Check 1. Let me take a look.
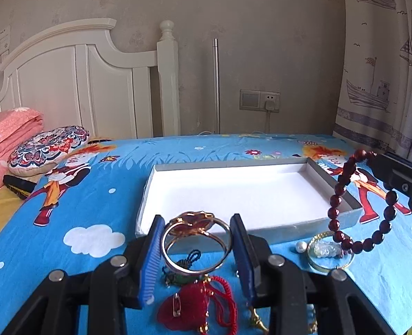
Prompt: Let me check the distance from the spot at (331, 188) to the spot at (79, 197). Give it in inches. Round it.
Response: Roughly 17 in.

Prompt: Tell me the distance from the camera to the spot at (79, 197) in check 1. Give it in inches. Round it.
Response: The spot at (79, 197) in check 1 sits about 12 in away.

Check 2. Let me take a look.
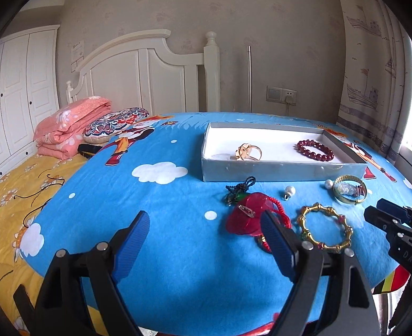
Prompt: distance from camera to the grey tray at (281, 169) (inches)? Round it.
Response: Close to 8 in.

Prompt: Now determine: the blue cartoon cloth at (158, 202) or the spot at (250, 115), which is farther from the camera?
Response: Farther: the spot at (250, 115)

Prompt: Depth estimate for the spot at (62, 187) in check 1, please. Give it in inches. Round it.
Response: Its depth is about 13 in.

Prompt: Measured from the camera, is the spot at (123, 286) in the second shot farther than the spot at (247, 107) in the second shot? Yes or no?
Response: no

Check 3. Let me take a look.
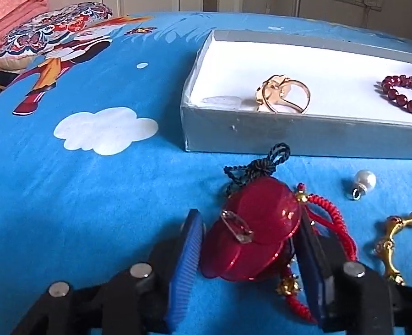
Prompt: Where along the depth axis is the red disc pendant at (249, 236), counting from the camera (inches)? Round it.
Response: That's 4 in.

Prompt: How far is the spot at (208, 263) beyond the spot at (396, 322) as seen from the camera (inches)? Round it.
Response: About 2 in further away.

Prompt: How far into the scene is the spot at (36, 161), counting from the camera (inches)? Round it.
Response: That's 7 in.

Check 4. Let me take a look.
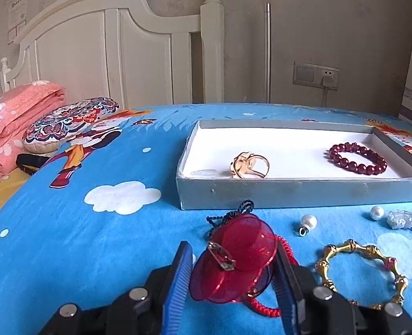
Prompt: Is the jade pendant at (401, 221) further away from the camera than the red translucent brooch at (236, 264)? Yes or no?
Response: yes

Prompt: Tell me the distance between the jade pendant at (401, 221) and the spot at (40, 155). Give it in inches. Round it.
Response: They're about 33 in apart.

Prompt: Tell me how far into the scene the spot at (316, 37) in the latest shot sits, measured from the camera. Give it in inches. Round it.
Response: It's about 29 in away.

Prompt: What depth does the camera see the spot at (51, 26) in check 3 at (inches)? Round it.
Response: About 22 in from the camera.

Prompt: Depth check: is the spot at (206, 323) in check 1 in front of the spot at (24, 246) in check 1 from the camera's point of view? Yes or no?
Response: yes

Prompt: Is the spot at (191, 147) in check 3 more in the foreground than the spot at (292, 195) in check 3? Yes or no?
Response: no

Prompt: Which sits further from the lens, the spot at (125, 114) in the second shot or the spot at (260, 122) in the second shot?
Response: The more distant is the spot at (125, 114) in the second shot.

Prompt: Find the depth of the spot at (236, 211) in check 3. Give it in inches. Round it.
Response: It's roughly 4 in from the lens.

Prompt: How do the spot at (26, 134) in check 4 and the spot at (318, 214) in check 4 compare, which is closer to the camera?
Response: The closer one is the spot at (318, 214) in check 4.

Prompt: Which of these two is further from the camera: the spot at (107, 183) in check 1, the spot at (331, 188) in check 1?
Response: The farther one is the spot at (107, 183) in check 1.

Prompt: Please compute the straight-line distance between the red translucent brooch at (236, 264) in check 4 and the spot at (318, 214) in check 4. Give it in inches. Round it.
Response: Close to 5 in.

